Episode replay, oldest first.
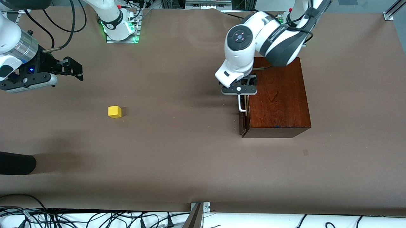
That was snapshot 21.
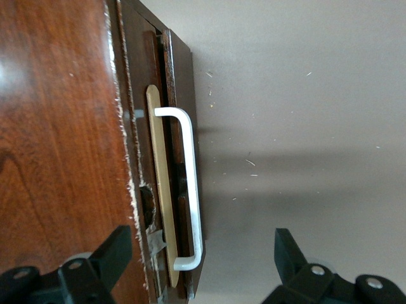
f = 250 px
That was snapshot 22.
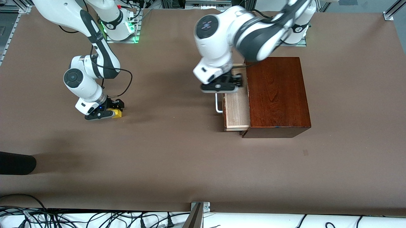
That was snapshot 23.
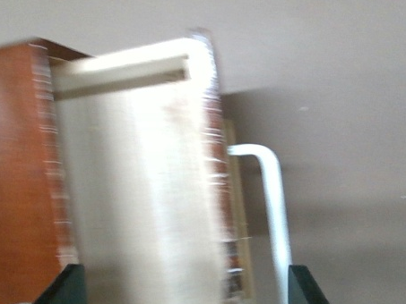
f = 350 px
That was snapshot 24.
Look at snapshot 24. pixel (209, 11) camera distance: 16.1 in
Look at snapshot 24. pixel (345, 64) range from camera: 15.0 in
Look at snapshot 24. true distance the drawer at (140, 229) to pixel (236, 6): 10.8 in
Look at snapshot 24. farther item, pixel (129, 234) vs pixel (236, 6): Pixel (236, 6)
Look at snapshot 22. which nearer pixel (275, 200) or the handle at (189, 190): The handle at (189, 190)
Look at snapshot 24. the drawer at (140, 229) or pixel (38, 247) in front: Pixel (38, 247)
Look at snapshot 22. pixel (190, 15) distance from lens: 13.5 in
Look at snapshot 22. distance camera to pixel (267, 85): 13.7 in
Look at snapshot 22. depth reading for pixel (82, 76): 6.7 in
